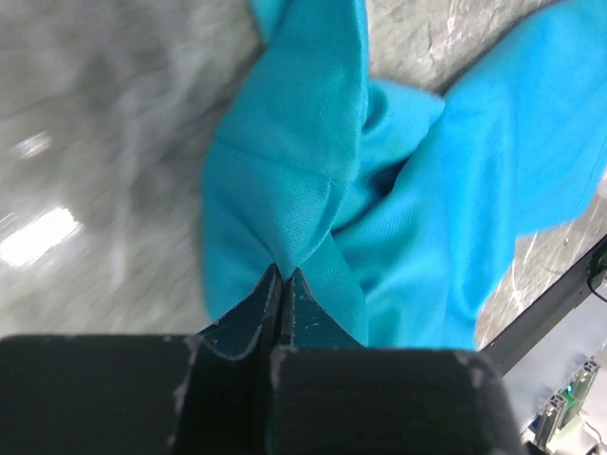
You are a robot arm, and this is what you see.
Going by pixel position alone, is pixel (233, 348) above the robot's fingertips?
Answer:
no
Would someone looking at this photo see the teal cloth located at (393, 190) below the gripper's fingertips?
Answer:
no
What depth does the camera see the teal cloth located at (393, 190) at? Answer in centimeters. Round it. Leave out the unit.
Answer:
19
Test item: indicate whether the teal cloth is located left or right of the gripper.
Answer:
right
